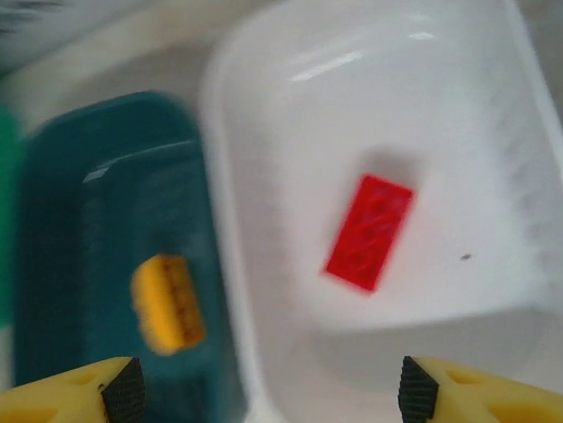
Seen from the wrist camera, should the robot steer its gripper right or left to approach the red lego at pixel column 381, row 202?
Right.
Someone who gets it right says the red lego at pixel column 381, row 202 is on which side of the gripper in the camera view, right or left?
Right.
